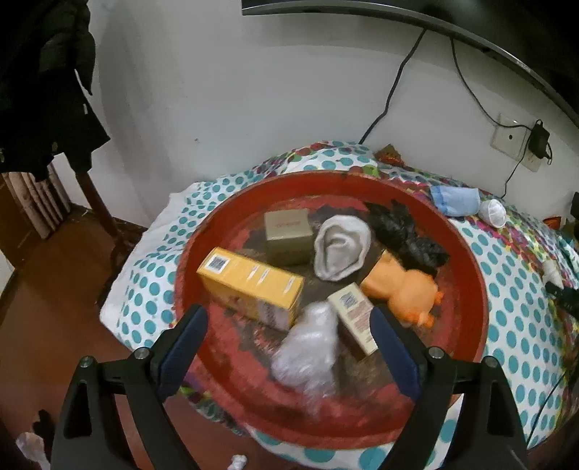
Query: For the log: distance between the small white box at column 353, row 315 and the grey ear model at column 340, row 246? Reply in plain English.
Result: distance from the small white box at column 353, row 315 to the grey ear model at column 340, row 246 is roughly 6.3 centimeters
Query: For the log: distance between the olive box at column 288, row 231 and the surface at column 192, row 198? Reply in plain English.
Result: distance from the olive box at column 288, row 231 to the surface at column 192, row 198 is roughly 45.5 centimeters
Query: For the log: distance between the round red tray at column 203, row 246 and the surface at column 316, row 160? Reply in plain English.
Result: distance from the round red tray at column 203, row 246 to the surface at column 316, row 160 is roughly 24.1 centimeters
Query: For the log: distance between the orange toy at column 402, row 289 and the yellow box at column 250, row 286? Reply in plain English.
Result: distance from the orange toy at column 402, row 289 to the yellow box at column 250, row 286 is roughly 12.8 centimeters
Query: For the log: distance between the surface at column 193, row 81 and the surface at column 287, row 201? Reply in plain English.
Result: distance from the surface at column 193, row 81 to the surface at column 287, row 201 is roughly 44.0 centimeters
Query: For the log: distance between the surface at column 132, row 212 and the surface at column 334, row 241? Reply in plain English.
Result: distance from the surface at column 132, row 212 to the surface at column 334, row 241 is roughly 121.3 centimeters
Query: distance from camera to the yellow box at column 250, row 286? Reply in plain English.
Result: The camera depth at the yellow box at column 250, row 286 is 16.7 centimeters.
